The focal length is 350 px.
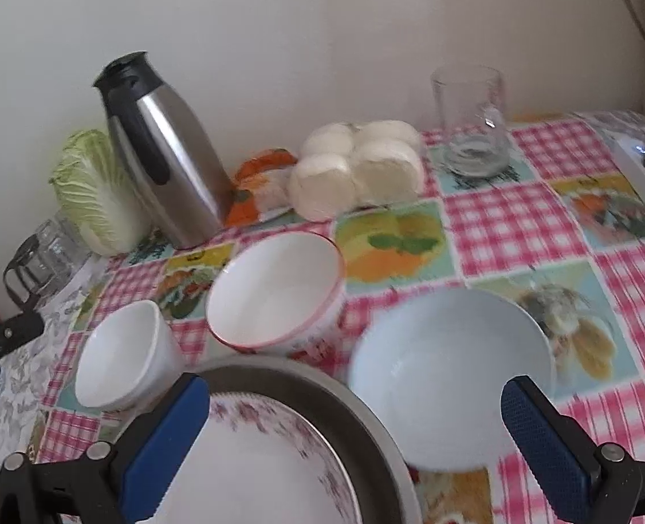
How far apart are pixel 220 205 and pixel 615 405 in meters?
0.481

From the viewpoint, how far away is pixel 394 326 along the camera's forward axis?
0.707 feet

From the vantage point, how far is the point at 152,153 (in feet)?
1.103

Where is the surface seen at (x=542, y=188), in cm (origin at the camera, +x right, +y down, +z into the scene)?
(23.5, -8.1, 32.0)

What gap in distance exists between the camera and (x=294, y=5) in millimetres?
408

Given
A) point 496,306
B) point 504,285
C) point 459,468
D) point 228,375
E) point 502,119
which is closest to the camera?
point 459,468

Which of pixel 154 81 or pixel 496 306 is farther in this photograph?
pixel 154 81

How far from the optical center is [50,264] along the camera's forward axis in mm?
520

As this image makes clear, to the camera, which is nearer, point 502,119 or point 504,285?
point 504,285

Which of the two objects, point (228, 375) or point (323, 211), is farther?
point (323, 211)

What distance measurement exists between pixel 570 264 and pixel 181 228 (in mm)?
454

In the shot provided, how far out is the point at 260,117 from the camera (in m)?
0.533

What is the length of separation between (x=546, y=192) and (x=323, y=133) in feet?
0.873

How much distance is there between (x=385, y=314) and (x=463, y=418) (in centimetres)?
8.0

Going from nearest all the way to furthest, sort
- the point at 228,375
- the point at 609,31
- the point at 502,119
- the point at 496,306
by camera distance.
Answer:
the point at 496,306 < the point at 228,375 < the point at 502,119 < the point at 609,31

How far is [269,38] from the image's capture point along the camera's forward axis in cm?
44.5

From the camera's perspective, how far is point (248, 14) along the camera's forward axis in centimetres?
41.9

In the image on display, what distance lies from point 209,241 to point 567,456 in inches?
18.31

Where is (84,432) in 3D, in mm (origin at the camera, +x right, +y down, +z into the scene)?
(-268, 183, 289)

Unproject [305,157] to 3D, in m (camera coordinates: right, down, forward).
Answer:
(-0.020, -0.114, 0.376)

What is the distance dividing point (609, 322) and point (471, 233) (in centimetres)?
15.2

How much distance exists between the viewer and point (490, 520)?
14.6cm

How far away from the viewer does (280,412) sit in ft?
0.619
